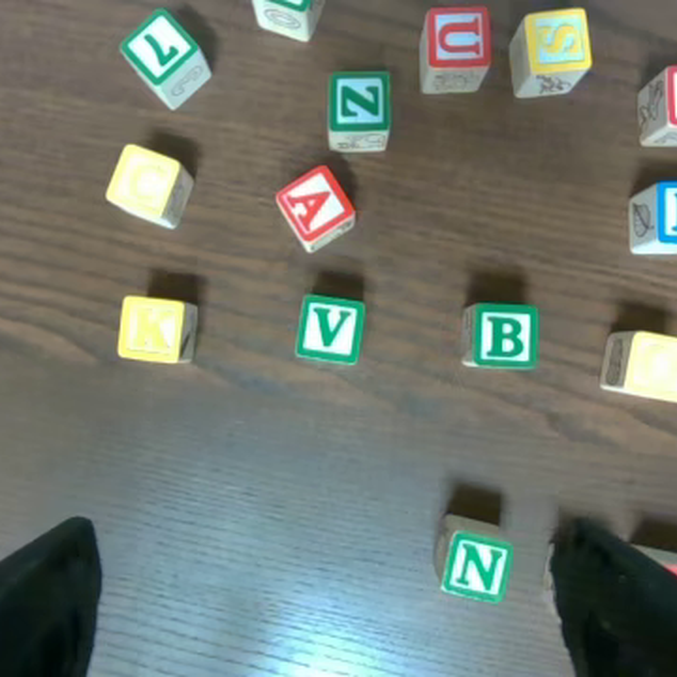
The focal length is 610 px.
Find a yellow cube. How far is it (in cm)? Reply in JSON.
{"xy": [649, 358], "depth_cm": 28.8}
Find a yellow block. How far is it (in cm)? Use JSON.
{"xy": [153, 316], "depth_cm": 29.6}
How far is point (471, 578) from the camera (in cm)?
28.9
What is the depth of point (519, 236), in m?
0.321
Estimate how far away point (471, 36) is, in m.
0.294
